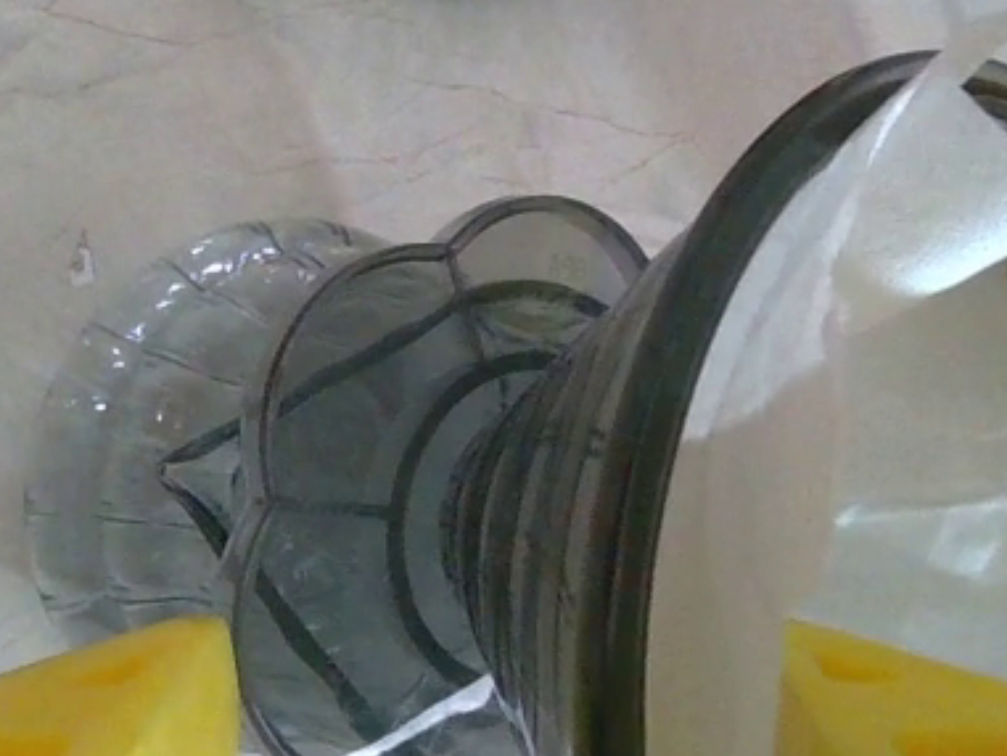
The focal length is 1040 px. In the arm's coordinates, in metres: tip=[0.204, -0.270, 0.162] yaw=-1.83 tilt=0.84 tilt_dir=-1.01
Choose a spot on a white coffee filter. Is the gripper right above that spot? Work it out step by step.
White coffee filter: at (910, 207)
Going straight down, the gripper lands at: (476, 671)
Offset right in the image: about 0.017 m
Offset up in the image: about 0.039 m
Image right, in the arm's axes = (cos(yaw), sin(yaw)) = (cos(-1.83), sin(-1.83)) = (-0.256, -0.967)
Image up, in the arm's axes = (-sin(yaw), cos(yaw)) = (0.967, -0.256)
Move = offset right * image right + offset up * image up = 0.017 * (-0.256, -0.967) + 0.039 * (0.967, -0.256) = (0.033, -0.026) m
Goal = tip + move = (0.204, -0.270) + (0.033, -0.026) = (0.237, -0.296) m
Length of the move = sqrt(0.033^2 + (-0.026)^2) = 0.042 m
Lined up (within 0.02 m)? 0.042 >= 0.02, so no
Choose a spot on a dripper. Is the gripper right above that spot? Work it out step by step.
Dripper: at (432, 516)
Going straight down, the gripper lands at: (476, 671)
Offset right in the image: about 0.027 m (measured in the arm's xy plane; from this camera angle, the point appears left of the landing spot)
Offset up in the image: about 0.008 m
Image right, in the arm's axes = (cos(yaw), sin(yaw)) = (cos(-1.83), sin(-1.83)) = (-0.256, -0.967)
Image up, in the arm's axes = (-sin(yaw), cos(yaw)) = (0.967, -0.256)
Move = offset right * image right + offset up * image up = 0.027 * (-0.256, -0.967) + 0.008 * (0.967, -0.256) = (0.001, -0.028) m
Goal = tip + move = (0.204, -0.270) + (0.001, -0.028) = (0.205, -0.298) m
Length of the move = sqrt(0.001^2 + (-0.028)^2) = 0.028 m
Lined up (within 0.02 m)? 0.028 >= 0.02, so no
